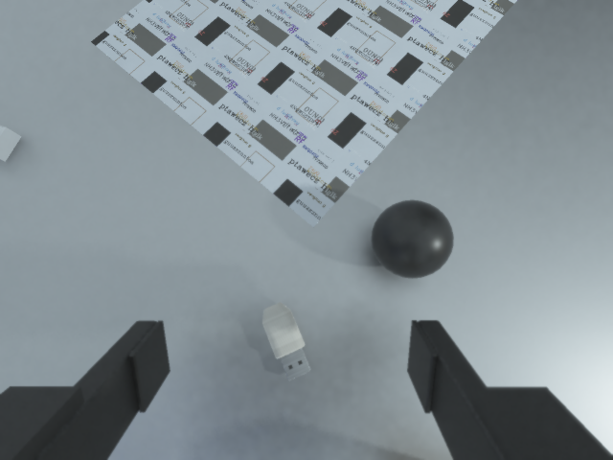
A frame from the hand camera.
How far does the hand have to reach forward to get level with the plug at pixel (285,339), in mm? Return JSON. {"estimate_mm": 29}
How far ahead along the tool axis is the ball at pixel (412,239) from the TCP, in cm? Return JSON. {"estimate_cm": 2.7}
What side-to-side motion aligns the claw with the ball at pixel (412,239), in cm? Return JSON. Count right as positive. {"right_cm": 5.5}
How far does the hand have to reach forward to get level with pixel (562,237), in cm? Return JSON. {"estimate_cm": 6.4}
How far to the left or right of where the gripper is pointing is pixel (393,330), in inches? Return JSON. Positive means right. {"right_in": 2.1}
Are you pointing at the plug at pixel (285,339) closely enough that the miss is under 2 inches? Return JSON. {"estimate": true}
